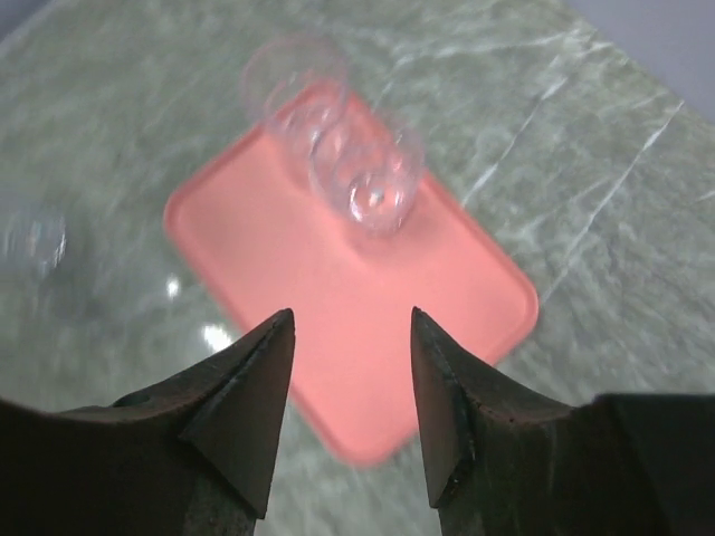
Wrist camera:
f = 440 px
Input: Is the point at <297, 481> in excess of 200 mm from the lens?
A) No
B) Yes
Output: B
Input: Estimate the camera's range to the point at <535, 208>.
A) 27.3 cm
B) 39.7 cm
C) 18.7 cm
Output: B
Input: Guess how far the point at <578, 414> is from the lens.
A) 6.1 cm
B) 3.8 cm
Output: B
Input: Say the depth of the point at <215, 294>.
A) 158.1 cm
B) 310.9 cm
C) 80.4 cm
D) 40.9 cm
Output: D
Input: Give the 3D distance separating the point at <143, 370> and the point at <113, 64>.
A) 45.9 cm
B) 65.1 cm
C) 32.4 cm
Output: C
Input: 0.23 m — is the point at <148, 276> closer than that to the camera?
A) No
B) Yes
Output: A
